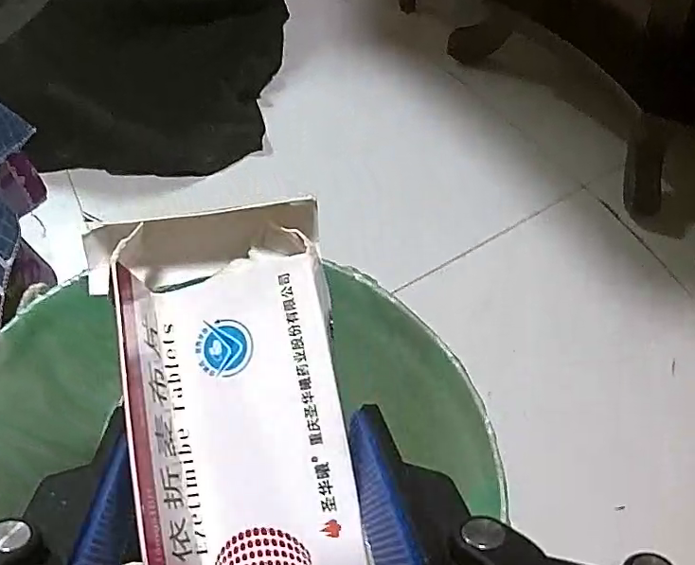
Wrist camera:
From where the camera sits, does pixel [451, 520] lie nearer than pixel [672, 368]? Reply YES or NO.
YES
What depth does the camera see pixel [386, 537] at?
87 mm
Let me check the distance from pixel [619, 285] to pixel [327, 174].
510 mm
If you stretched a string from pixel [672, 368] straight to pixel [178, 165], how long would it be?
864 mm
How far away does pixel [327, 174] sit from the point where this was shot?
970 mm
Is pixel [178, 165] nearer to the camera than pixel [671, 319], or the other way round?
pixel [671, 319]
How far from the camera would you say pixel [619, 285] is?
827 mm
Not the pixel distance, the real one: how far is pixel [671, 319] from pixel [451, 520]?
856 mm
